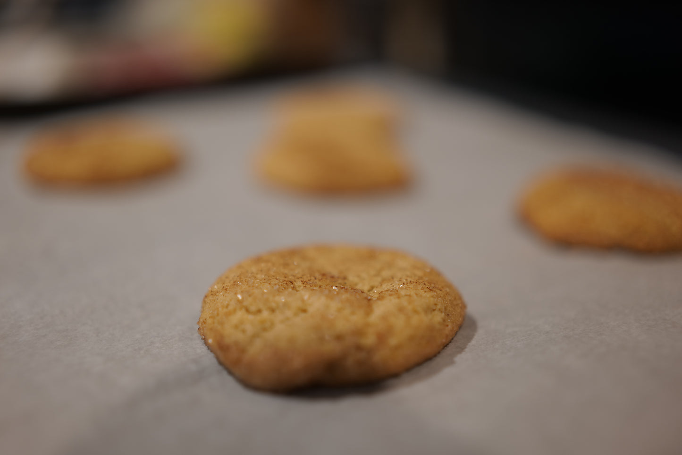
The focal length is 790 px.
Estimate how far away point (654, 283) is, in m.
0.24
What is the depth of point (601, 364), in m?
0.20
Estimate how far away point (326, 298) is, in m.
0.20
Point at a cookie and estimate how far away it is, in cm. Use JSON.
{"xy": [329, 317], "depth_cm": 19.9}
